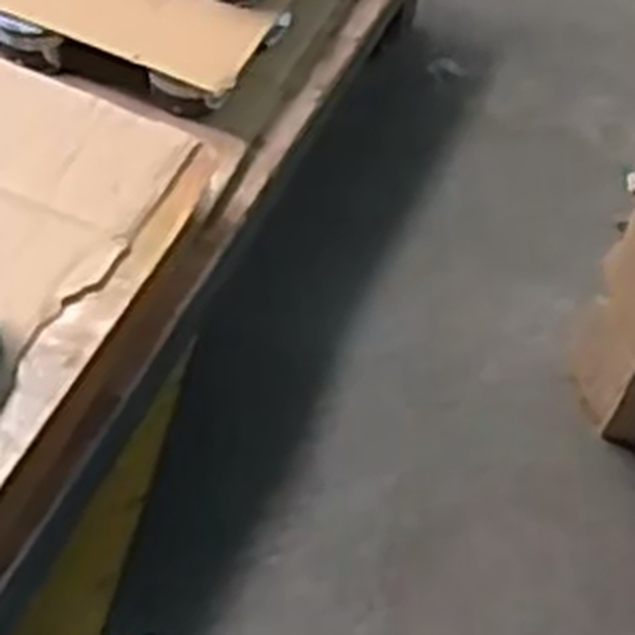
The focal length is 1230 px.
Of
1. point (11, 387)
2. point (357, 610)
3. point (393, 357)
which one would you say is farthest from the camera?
point (393, 357)

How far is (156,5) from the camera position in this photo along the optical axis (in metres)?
1.11

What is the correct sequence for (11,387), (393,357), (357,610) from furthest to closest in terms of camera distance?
1. (393,357)
2. (357,610)
3. (11,387)

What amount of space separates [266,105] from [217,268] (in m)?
0.17

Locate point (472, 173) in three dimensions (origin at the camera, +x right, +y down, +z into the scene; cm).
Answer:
(17.3, -16.2, 136.1)

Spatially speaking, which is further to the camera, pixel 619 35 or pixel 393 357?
pixel 619 35

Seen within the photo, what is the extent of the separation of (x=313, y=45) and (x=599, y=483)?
1.645 ft

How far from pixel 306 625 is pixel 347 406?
21.3 centimetres

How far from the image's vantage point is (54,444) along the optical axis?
934mm

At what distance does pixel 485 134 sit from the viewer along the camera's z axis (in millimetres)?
1380

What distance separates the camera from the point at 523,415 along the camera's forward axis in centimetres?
119.2

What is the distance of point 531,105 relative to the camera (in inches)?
53.88

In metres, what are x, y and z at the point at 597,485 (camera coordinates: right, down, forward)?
(0.269, 0.161, 1.168)

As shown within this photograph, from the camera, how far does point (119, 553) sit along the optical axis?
111.3 centimetres

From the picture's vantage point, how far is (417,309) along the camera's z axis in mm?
1254

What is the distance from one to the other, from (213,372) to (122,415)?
0.667 feet

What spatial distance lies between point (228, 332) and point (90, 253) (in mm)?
276

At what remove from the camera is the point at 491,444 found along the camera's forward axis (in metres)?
1.19

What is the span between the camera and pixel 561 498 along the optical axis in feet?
3.84

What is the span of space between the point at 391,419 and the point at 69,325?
1.231 ft

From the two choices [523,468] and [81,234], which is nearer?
[81,234]

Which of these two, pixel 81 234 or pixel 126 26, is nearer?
pixel 81 234

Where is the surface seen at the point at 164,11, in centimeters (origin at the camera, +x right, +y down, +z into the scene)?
(-13.7, -27.5, 110.9)
